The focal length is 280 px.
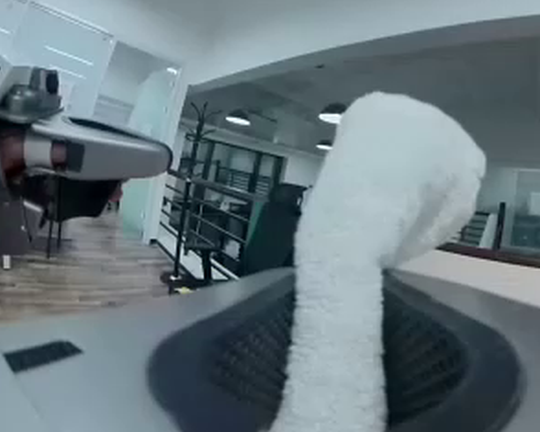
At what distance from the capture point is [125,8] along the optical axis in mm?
2578

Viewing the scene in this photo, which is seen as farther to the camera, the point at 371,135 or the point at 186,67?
the point at 186,67

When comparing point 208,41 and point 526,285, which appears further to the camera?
point 208,41

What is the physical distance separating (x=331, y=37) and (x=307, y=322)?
6.747 ft

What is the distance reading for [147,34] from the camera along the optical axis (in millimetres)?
2853

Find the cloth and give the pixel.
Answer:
(370, 285)

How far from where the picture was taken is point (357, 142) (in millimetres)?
103

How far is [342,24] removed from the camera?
1.578 m

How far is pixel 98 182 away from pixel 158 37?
364.3 cm

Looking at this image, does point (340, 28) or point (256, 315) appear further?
point (340, 28)

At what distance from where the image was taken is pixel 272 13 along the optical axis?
7.277ft

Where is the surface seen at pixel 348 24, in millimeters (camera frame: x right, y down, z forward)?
(489, -1295, 1539)

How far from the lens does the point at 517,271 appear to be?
0.871 meters

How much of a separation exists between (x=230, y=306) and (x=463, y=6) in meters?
1.708

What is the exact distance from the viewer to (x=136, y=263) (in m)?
2.913

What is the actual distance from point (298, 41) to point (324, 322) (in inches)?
91.24

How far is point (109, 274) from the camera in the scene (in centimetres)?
251.1

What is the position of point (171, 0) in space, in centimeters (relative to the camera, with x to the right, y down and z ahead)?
(-137.6, -247.8, 277.2)
